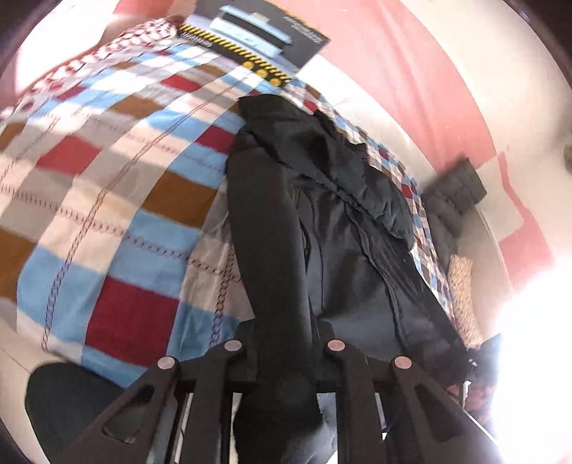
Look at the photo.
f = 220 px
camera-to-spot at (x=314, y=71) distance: 26.9in
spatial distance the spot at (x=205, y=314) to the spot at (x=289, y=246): 4.0in
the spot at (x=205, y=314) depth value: 7.4in
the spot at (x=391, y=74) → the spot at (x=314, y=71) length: 13.3in
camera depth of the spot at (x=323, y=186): 15.6in
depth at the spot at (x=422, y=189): 44.2in
